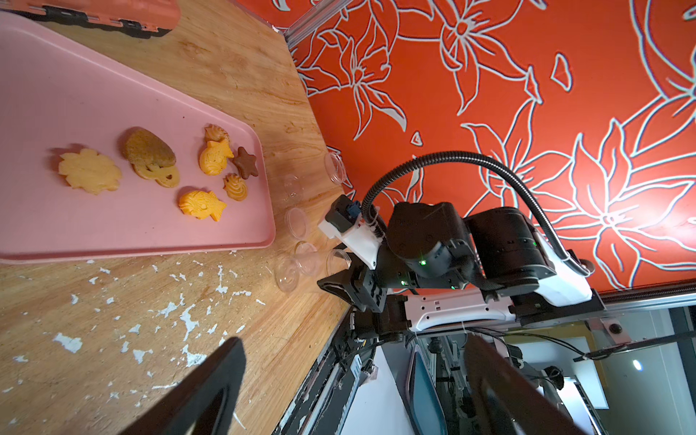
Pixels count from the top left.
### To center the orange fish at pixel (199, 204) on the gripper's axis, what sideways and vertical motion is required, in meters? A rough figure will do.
left: 0.20m, down: 0.05m

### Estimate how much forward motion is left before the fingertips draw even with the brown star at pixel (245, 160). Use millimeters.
341mm

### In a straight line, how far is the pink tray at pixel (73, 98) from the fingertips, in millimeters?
365mm

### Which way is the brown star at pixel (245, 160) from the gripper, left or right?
left

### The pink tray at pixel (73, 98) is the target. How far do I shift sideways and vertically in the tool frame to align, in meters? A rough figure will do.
left: 0.29m, up: 0.07m

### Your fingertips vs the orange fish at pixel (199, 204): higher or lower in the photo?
lower

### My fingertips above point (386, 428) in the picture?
yes

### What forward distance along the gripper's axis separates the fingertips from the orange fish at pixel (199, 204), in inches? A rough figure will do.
9in

